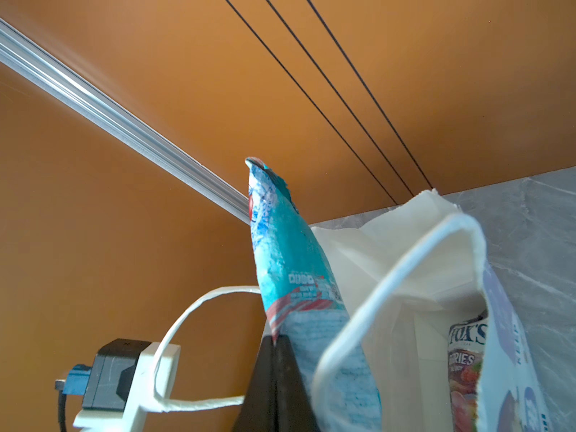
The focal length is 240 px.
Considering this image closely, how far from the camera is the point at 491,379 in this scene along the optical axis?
128 mm

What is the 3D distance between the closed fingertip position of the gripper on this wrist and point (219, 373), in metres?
0.55

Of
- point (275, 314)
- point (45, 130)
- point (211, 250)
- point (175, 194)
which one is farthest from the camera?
point (211, 250)

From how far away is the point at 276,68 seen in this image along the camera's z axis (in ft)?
1.09

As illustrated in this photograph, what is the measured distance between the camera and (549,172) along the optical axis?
367 mm

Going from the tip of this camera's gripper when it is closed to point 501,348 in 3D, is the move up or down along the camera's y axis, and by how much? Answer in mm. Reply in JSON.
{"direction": "down", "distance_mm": 21}

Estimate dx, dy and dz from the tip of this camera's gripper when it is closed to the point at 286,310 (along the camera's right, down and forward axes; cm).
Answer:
(0.5, -1.5, -0.3)

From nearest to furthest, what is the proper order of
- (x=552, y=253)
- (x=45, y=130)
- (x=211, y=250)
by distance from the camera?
(x=552, y=253) < (x=45, y=130) < (x=211, y=250)

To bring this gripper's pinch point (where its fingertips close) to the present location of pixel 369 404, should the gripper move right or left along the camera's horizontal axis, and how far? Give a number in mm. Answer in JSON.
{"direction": "right", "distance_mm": 36}

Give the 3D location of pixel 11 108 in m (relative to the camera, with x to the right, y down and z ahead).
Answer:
(-0.467, -0.169, 0.378)

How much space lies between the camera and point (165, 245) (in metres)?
0.52

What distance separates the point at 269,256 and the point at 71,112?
22.19 inches

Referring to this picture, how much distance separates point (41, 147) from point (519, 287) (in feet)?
2.49

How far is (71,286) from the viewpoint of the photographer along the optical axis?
400mm

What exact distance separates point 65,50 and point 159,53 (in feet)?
0.61

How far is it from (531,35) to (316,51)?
212 mm

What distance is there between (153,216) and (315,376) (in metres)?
0.52

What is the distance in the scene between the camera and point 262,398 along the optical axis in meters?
0.07

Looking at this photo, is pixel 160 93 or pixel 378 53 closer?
pixel 378 53

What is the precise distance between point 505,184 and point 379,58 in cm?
28.5

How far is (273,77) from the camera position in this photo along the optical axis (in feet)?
1.13

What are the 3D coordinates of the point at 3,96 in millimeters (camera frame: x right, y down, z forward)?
(-476, -186, 373)

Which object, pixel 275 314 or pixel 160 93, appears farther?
pixel 160 93

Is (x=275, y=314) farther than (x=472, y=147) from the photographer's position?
No

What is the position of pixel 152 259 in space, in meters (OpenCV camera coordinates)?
(-0.285, 0.084, 0.493)

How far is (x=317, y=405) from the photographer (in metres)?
0.08

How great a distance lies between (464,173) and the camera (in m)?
0.41
